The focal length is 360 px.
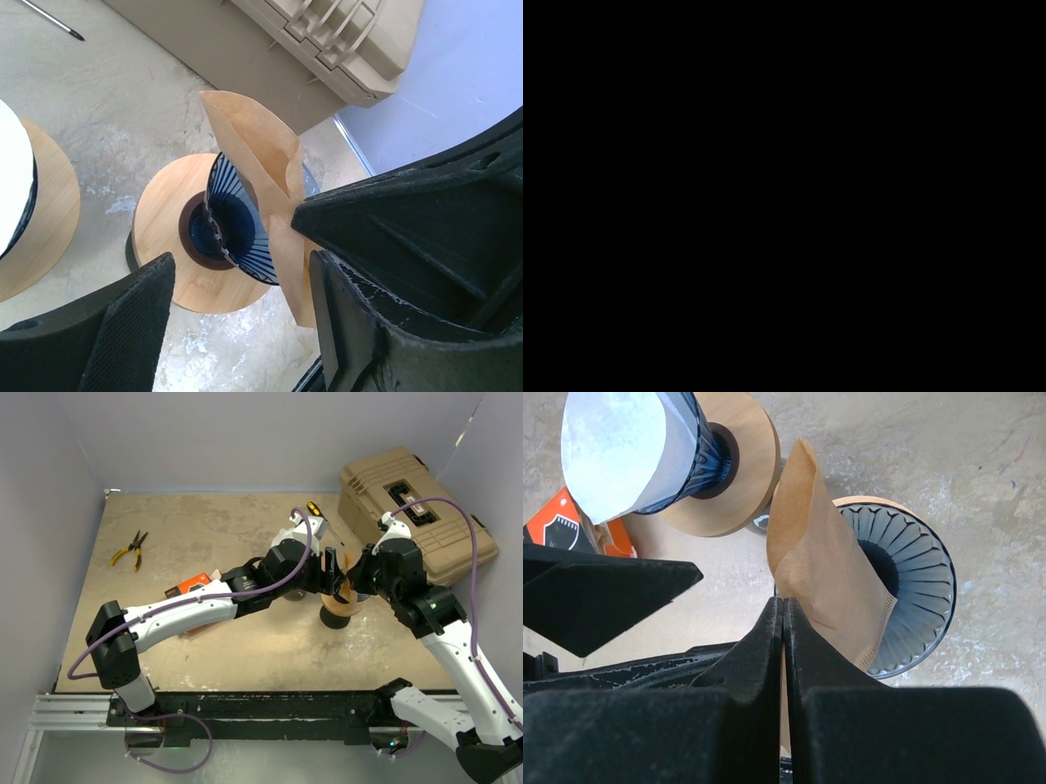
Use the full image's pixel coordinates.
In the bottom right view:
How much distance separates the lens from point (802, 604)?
152mm

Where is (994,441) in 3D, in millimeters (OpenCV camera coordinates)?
(204, -142, 345)

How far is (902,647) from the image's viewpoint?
23.7 centimetres

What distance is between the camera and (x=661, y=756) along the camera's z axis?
3.2 cm

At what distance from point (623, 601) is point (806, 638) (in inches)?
4.86

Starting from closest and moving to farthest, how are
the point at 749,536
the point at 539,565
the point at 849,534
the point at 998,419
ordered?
the point at 539,565 → the point at 849,534 → the point at 998,419 → the point at 749,536

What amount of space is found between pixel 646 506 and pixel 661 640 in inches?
11.32

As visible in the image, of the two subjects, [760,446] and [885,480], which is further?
[885,480]

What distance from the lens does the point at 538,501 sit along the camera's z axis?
1.806 ft

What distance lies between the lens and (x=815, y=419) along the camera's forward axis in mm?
403

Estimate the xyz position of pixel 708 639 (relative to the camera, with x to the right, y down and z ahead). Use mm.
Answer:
(-99, 66, 456)

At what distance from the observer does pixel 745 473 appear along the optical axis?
0.277 m

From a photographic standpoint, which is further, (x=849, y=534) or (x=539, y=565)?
(x=849, y=534)

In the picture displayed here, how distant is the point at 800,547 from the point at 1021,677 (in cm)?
31.4

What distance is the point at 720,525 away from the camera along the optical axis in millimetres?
289

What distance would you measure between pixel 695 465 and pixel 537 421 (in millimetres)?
497

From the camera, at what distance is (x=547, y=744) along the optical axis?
1.27 inches
